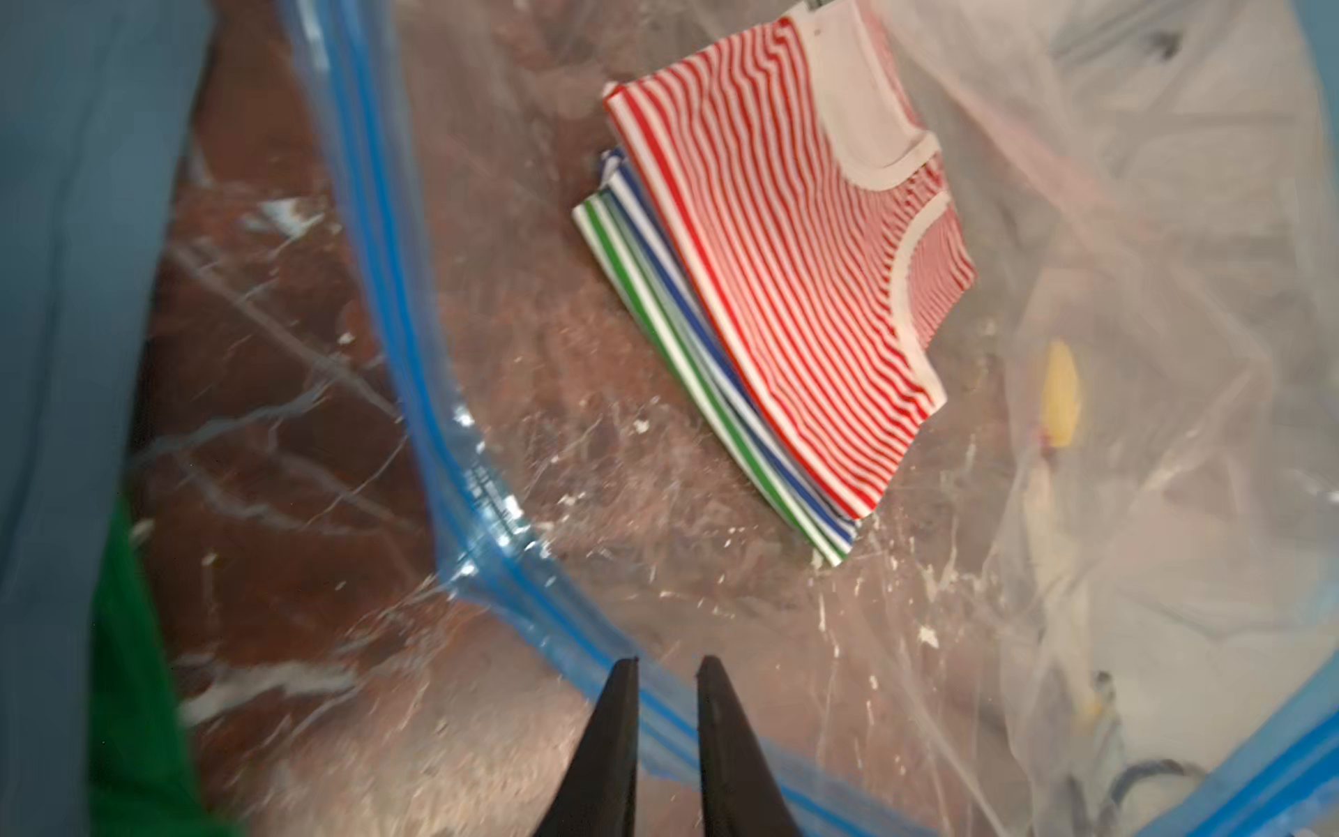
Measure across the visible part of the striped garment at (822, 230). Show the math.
Real size ≈ 19.7 cm
Endpoints: (727, 38), (919, 425)
Apparent size = √((919 − 727)² + (425 − 38)²) = 432 px
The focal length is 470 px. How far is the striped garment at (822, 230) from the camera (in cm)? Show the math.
Depth = focal length × real size / apparent size = 470 × 19.7 / 432 = 21.4 cm
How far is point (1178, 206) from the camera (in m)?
0.54
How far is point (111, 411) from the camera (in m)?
0.09
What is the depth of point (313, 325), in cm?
12.6
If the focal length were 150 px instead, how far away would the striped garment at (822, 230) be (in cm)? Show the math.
Depth = focal length × real size / apparent size = 150 × 19.7 / 432 = 6.8 cm
